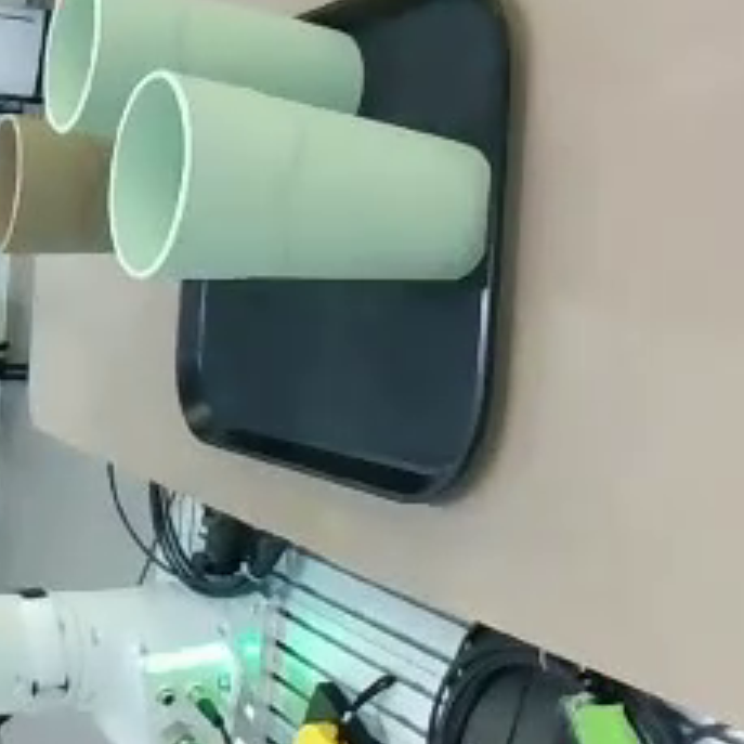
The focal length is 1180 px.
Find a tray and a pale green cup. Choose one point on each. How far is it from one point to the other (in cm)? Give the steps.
Tray: at (342, 381), depth ≈ 64.0 cm
Pale green cup: at (235, 180), depth ≈ 45.3 cm
Gap across the image ≈ 9.8 cm
Depth gap = 64.0 − 45.3 = 18.7 cm
Distance = √(gap across the image² + depth gap²) = √(9.8² + 18.7²) = 21.1 cm
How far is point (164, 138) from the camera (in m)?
0.513
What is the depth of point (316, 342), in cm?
66.6
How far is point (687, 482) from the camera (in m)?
0.411
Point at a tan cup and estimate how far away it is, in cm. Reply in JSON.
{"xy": [47, 180], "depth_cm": 68.1}
